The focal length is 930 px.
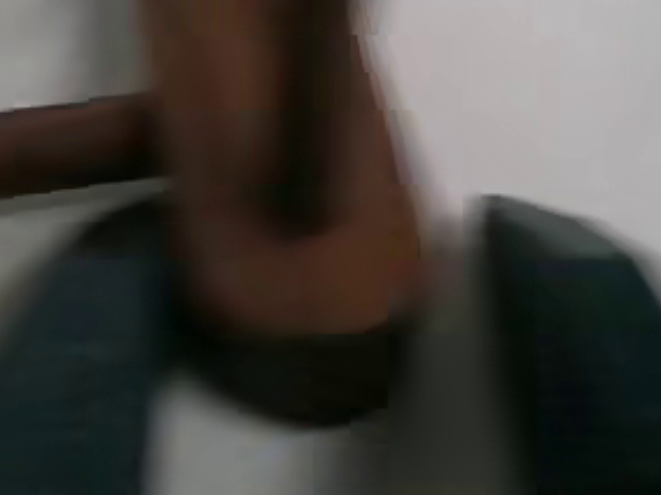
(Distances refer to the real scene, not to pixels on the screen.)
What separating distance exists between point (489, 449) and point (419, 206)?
0.081ft

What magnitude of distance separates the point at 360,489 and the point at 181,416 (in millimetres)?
19

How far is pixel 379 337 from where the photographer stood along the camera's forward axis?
0.299ft

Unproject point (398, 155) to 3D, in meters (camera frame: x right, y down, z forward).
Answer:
(0.007, -0.010, 0.099)

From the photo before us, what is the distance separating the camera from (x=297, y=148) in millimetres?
86

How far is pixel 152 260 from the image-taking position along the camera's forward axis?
0.301 feet

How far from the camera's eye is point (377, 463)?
0.298 ft

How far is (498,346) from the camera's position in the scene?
98 millimetres

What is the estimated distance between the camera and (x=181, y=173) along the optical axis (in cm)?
9.5

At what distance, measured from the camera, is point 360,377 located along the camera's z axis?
9.4cm

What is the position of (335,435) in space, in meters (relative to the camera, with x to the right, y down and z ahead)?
(0.000, 0.018, 0.093)

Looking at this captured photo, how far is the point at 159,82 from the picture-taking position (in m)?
0.101

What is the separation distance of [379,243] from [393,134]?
1.4cm

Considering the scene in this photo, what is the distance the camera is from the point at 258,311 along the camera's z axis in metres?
0.089

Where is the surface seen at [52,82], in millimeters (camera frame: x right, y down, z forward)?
(-35, -21, 113)
